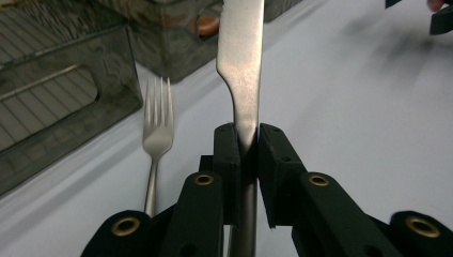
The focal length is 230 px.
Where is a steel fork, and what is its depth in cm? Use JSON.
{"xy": [157, 125], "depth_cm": 19.2}
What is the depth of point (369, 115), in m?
0.227
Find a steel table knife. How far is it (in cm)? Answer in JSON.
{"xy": [241, 59], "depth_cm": 9.7}
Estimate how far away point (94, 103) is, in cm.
16.2
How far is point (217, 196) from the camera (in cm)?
6.0
